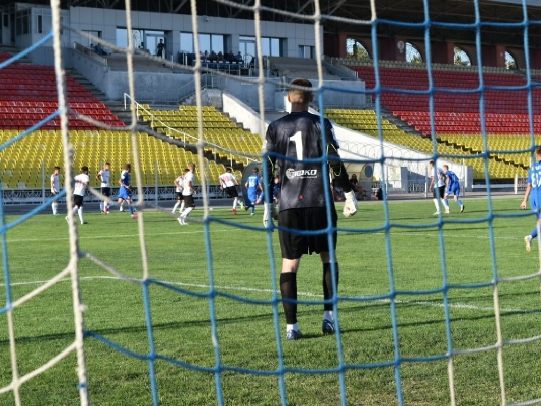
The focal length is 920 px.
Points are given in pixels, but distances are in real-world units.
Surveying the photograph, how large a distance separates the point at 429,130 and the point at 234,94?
33.6 ft

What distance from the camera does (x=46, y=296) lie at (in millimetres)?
9377

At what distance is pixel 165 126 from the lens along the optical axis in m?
34.6

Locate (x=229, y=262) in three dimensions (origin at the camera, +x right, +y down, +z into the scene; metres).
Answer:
(-0.57, 0.82, 12.73)

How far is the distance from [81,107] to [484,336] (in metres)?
31.5

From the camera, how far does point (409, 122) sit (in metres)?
44.3

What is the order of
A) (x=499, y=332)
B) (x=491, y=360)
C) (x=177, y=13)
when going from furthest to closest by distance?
(x=177, y=13) > (x=491, y=360) > (x=499, y=332)

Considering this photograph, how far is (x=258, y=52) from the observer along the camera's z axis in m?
4.86

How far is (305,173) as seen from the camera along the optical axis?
6.68 meters

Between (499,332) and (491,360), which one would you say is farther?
(491,360)

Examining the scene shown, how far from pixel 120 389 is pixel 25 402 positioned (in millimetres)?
539

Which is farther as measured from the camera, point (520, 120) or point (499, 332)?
point (520, 120)

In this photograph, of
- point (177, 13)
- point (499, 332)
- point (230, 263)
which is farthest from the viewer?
point (177, 13)

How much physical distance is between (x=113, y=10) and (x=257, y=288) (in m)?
34.1

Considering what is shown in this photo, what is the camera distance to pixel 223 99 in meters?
40.8

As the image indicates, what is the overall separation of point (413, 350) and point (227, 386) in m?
1.48

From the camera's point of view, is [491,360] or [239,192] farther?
[239,192]

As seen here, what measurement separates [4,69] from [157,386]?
116 ft

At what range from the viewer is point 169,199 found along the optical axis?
32.9 meters

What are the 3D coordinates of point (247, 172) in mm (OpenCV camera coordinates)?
(-726, -969, 29088)

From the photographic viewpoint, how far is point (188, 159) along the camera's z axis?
34.2 m

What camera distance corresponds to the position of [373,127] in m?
42.0

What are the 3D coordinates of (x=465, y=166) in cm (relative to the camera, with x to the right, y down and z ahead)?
(816, -153, 3816)
